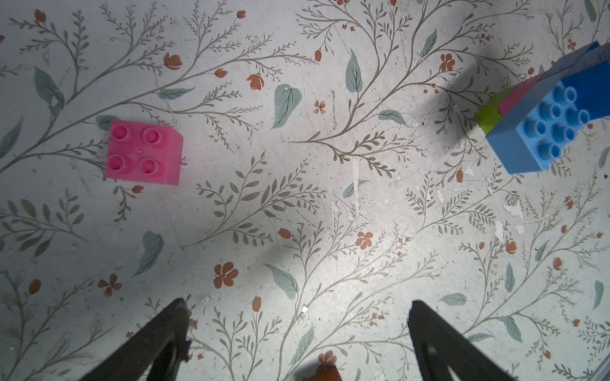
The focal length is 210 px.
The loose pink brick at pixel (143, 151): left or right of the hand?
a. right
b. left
b. left
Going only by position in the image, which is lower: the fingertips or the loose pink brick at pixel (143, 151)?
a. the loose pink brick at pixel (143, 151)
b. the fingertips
b. the fingertips
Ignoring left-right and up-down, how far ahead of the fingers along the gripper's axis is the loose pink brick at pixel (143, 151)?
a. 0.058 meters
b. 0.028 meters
a. 0.058 meters
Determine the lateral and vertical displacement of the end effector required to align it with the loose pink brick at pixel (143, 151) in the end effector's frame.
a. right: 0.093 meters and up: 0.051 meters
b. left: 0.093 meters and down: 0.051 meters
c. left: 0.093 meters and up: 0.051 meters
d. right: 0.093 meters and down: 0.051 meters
c. left: 0.093 meters and up: 0.051 meters
